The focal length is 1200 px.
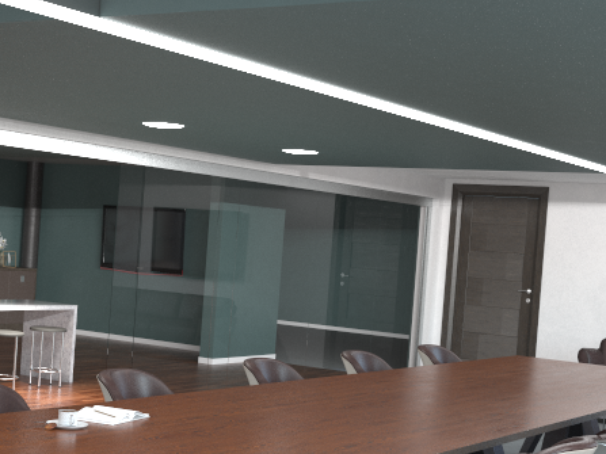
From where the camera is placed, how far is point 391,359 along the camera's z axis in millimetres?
12355

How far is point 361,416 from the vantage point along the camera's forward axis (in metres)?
4.94

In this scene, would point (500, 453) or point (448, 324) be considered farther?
point (448, 324)

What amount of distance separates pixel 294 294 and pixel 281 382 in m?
4.72

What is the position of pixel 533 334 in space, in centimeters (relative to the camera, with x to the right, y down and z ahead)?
(233, 109, 1245)

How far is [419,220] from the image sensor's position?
1274 cm

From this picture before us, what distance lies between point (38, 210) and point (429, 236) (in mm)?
5621

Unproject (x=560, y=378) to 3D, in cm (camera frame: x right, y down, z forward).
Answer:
(152, 90, 726)

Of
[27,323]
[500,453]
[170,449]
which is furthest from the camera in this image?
[27,323]

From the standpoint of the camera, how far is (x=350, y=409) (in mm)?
5121

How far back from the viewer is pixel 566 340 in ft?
40.3

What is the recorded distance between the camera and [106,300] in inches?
602

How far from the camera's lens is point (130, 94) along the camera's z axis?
5.56m

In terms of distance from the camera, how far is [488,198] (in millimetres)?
12814

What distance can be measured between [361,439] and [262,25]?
160 cm

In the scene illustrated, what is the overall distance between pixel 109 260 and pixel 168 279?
6.36m

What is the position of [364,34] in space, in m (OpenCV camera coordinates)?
(0.18, -0.57, 3.64)

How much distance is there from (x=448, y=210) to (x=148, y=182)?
5.04 metres

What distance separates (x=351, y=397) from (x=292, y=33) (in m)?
2.32

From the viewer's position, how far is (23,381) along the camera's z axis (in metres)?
10.4

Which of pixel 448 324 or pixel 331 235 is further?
pixel 448 324

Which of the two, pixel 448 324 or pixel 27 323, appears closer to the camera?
pixel 27 323

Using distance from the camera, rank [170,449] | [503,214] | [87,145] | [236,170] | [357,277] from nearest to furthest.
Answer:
1. [170,449]
2. [87,145]
3. [236,170]
4. [357,277]
5. [503,214]
